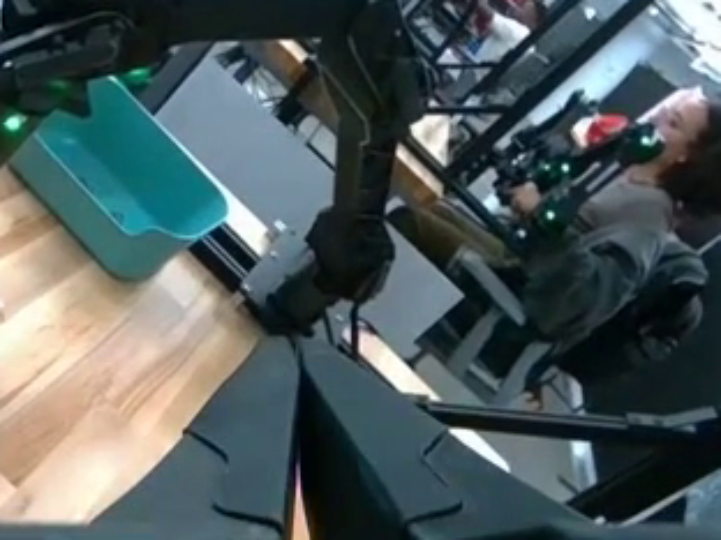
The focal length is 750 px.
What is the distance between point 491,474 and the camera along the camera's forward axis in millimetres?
69

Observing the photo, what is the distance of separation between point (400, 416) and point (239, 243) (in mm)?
775

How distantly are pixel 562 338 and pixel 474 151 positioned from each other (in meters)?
0.567

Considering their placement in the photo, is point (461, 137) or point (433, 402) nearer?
point (433, 402)

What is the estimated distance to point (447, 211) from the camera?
1.969 m

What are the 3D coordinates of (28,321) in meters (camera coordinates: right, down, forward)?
(-0.252, 0.040, 0.537)

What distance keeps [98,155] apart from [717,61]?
5173 millimetres

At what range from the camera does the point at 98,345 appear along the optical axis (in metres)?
0.582

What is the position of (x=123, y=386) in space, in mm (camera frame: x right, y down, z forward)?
(-188, 93, 574)

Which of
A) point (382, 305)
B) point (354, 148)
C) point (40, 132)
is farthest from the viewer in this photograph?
point (382, 305)

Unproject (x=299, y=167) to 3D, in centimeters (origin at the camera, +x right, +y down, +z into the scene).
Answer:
(-14.9, -24.2, 175.6)

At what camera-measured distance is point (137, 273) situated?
25.99 inches

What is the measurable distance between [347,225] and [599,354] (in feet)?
6.241

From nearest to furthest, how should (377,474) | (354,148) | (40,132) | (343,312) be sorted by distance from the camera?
(377,474) < (354,148) < (40,132) < (343,312)

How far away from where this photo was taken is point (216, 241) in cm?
81.1

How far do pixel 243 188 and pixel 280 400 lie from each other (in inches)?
68.41

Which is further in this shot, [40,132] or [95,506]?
[40,132]

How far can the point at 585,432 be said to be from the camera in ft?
2.598

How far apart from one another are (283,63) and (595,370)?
140.0 cm

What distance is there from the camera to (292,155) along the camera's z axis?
175.3 cm

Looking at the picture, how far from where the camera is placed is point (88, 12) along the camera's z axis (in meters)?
0.311

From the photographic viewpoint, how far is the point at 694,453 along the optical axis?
2.556 feet

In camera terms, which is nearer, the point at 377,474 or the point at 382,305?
the point at 377,474
